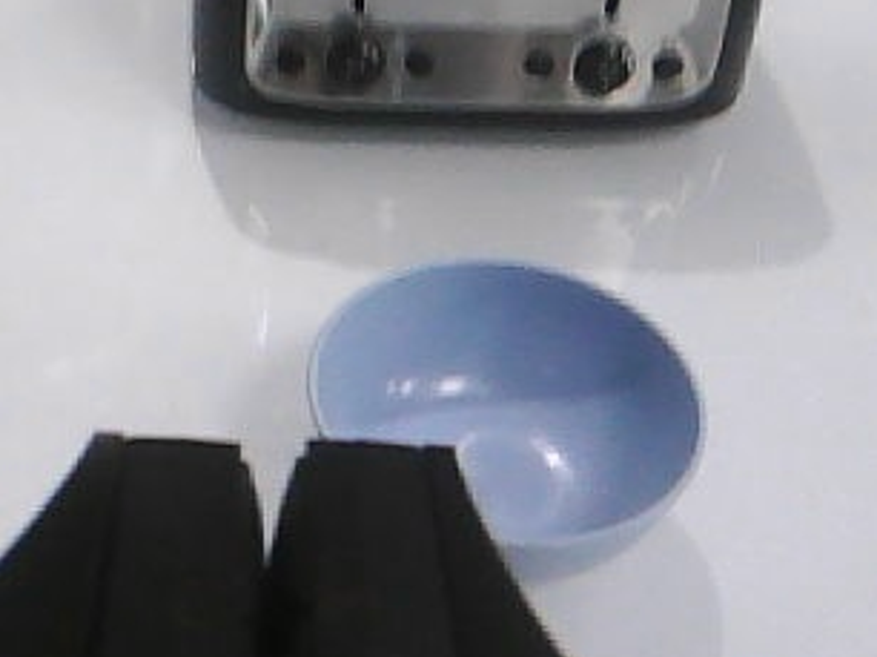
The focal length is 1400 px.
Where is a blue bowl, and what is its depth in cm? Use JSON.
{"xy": [517, 365], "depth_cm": 54.2}
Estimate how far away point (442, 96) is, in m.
0.661
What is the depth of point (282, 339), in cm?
57.9
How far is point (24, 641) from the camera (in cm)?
8.5
